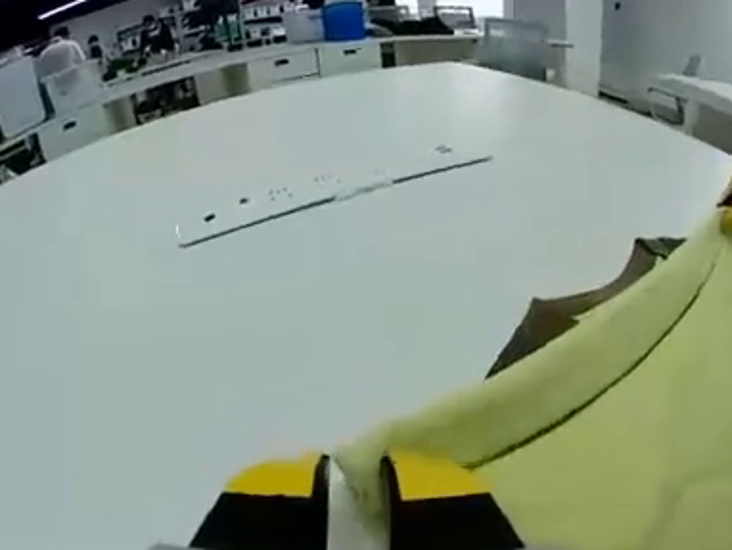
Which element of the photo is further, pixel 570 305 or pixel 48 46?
pixel 48 46

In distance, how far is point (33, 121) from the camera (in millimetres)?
1425

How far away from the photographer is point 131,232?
308mm

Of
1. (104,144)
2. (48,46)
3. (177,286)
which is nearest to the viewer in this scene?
(177,286)

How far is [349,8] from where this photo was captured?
2.089 metres

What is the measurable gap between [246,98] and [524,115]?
20.91 inches

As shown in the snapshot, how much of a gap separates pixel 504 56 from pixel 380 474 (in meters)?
2.873

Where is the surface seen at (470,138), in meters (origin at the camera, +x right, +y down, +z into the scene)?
(0.118, -0.153, 0.426)

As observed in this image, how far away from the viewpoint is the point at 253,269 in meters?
0.247

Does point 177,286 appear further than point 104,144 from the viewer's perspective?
No

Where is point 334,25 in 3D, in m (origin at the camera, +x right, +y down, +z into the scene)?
(-0.179, -1.538, 2.152)

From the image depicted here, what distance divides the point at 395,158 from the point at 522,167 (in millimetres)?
123

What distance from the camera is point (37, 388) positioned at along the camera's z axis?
0.169 metres

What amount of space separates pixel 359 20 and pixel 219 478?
2.579 m

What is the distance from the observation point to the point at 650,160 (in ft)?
1.263

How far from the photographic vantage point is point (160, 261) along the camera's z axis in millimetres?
266

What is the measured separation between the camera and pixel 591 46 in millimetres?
3358

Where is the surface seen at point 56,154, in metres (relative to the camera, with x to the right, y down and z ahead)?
(-1.536, -0.621, 1.518)

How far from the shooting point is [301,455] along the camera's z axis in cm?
14.4

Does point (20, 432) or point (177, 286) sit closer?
point (20, 432)

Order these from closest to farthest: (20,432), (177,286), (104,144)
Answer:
(20,432), (177,286), (104,144)

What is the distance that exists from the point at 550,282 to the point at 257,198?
0.238m

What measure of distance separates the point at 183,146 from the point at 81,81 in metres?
1.718
